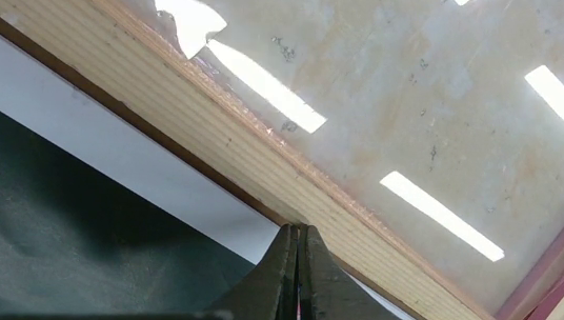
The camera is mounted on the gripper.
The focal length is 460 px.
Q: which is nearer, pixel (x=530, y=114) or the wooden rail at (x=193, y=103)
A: wooden rail at (x=193, y=103)
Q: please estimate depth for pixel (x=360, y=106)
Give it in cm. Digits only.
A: 17
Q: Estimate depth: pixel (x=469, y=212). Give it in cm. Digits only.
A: 21
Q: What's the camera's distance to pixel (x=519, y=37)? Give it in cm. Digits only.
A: 19
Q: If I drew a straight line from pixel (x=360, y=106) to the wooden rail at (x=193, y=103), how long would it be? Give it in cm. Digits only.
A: 7
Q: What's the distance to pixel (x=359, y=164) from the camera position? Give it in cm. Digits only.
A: 17
